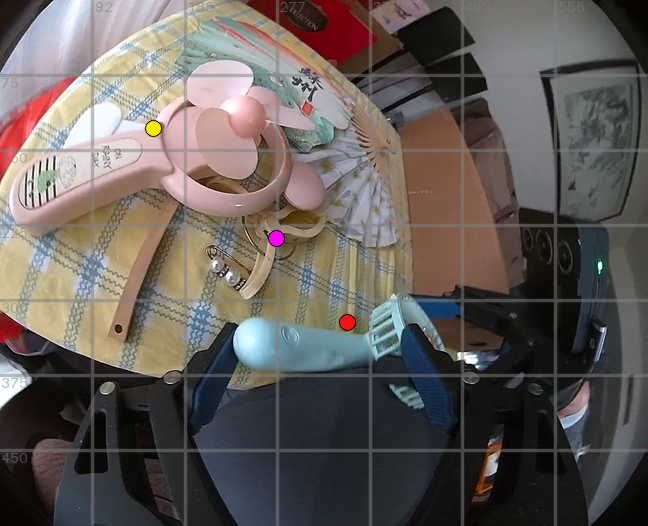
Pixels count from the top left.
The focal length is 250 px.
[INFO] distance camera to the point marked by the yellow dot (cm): 8.4
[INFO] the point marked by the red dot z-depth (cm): 18.0
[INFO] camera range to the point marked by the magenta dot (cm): 13.8
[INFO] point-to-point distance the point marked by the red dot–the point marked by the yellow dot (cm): 17.2
